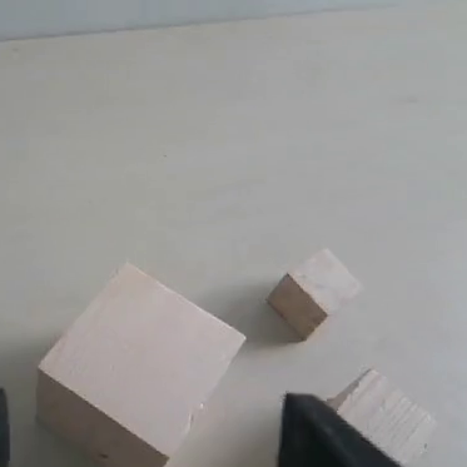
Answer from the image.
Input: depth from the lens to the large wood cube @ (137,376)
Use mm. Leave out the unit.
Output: 306
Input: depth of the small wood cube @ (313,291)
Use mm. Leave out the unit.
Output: 402
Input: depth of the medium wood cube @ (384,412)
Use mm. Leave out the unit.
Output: 343
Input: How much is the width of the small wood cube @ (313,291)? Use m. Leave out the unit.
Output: 0.053
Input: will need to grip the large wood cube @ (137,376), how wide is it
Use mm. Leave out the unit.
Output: 77
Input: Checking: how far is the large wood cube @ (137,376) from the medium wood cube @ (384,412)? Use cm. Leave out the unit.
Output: 14.4
